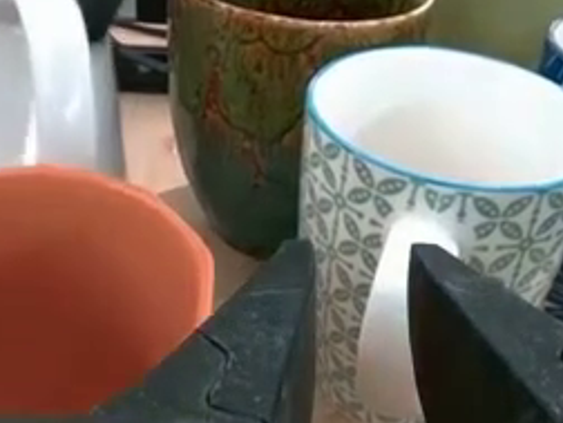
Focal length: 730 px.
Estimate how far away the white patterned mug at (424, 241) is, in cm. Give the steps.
Real span ≈ 7.6 cm
Opposite edges: (302, 234), (561, 250)
Apparent span = √((561 − 302)² + (250 − 234)²) = 259 px
Depth = focal length × real span / apparent span = 730 × 7.6 / 259 = 21.4 cm
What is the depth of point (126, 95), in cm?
76.8
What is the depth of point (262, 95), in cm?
26.1
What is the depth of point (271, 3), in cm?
32.9
